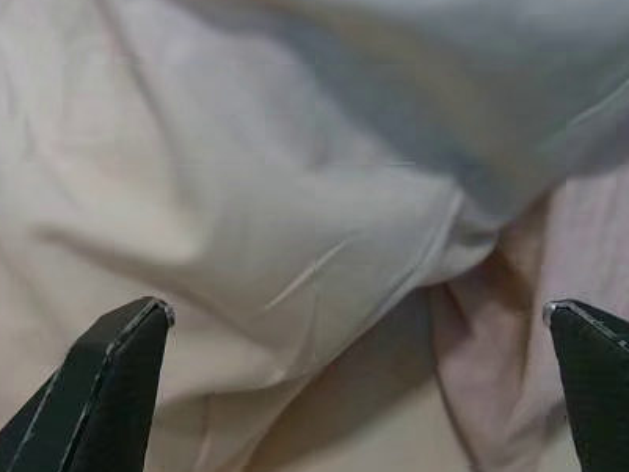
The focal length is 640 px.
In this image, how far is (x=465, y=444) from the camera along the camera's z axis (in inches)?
10.61

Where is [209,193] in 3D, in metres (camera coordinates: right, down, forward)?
(-0.029, -0.012, 0.175)

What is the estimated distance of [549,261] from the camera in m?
0.212

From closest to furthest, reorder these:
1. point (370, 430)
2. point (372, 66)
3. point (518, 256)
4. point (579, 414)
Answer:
point (579, 414) → point (372, 66) → point (518, 256) → point (370, 430)

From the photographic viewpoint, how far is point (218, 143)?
174mm

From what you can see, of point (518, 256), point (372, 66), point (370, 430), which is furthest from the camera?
point (370, 430)

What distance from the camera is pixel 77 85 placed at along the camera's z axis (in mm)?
197

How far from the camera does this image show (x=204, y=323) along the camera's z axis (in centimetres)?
18.4

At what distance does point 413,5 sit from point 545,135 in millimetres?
55

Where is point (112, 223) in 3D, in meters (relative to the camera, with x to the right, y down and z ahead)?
(-0.057, -0.004, 0.180)

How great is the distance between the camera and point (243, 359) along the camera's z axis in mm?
191

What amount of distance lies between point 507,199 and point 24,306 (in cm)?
15.3

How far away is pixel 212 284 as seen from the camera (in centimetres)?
17.9

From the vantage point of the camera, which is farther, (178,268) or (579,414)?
(178,268)

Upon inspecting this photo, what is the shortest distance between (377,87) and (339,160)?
2.3 cm

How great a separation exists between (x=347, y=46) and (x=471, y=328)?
149 millimetres

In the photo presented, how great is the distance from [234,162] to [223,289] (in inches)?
1.40

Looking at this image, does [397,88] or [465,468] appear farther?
[465,468]

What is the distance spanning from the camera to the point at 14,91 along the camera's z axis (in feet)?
0.702

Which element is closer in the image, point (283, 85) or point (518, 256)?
point (283, 85)

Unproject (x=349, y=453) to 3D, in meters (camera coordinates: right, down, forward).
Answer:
(0.015, 0.097, 0.284)

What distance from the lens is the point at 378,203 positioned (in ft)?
0.611
